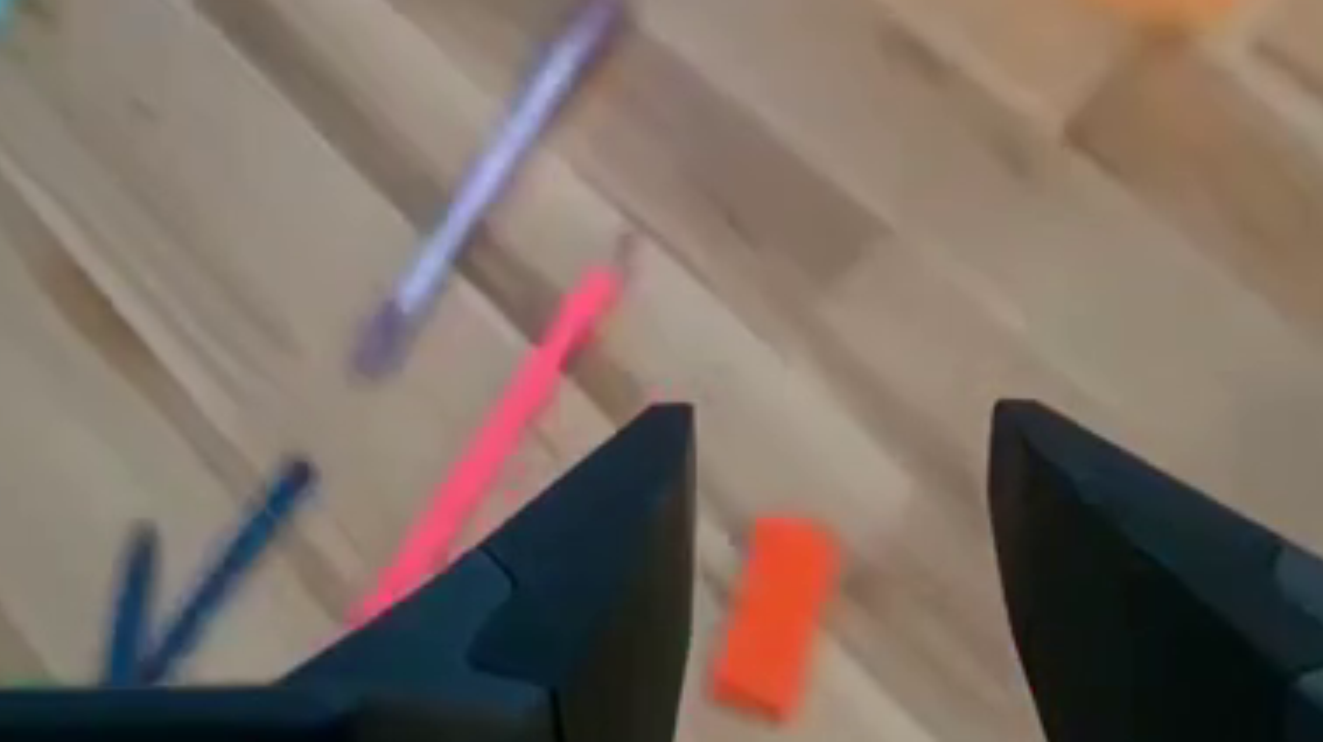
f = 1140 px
The estimated width of the red-orange eraser block at pixel <792, 561> is 2.2 centimetres.
The actual length of the red-orange eraser block at pixel <792, 561> is close to 4.9 centimetres.
The z-distance from the camera to the red-orange eraser block at pixel <792, 561> is 28.7 centimetres.
